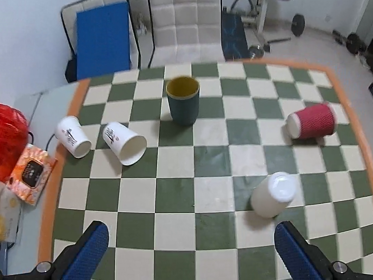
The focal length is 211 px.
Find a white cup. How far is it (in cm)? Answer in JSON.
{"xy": [274, 197], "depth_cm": 33.1}
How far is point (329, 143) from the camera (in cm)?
47.4
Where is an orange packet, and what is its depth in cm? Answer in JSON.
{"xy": [32, 172], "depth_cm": 40.3}
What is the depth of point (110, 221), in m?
0.409
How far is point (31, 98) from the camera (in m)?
0.594
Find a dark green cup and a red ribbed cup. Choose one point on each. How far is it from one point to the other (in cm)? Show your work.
Dark green cup: at (183, 99), depth ≈ 41.2 cm
Red ribbed cup: at (312, 125), depth ≈ 42.7 cm
Gap in the image plane ≈ 30.4 cm
Depth gap = 42.7 - 41.2 = 1.5 cm
Distance = sqrt(gap in the image plane^2 + depth gap^2) = sqrt(30.4^2 + 1.5^2) = 30.4 cm
